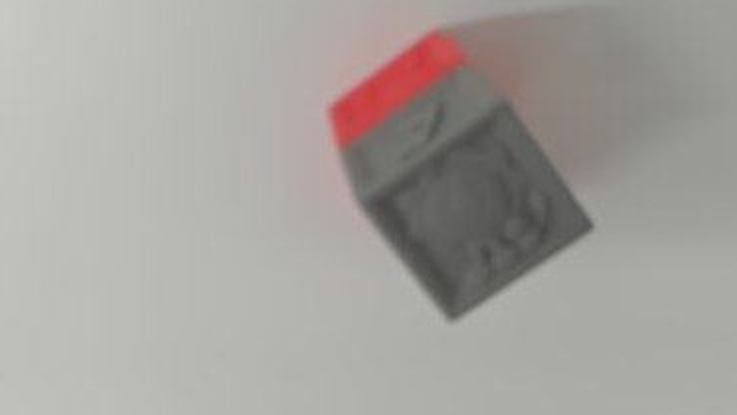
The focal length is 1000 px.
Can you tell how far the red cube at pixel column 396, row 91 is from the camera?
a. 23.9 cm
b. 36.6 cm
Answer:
b
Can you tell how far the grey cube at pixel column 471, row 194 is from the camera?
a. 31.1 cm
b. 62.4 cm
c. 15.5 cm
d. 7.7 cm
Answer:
a
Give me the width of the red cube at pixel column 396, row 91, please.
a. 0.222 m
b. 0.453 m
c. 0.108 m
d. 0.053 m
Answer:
d
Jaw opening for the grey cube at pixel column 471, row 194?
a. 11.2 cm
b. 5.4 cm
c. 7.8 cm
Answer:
b
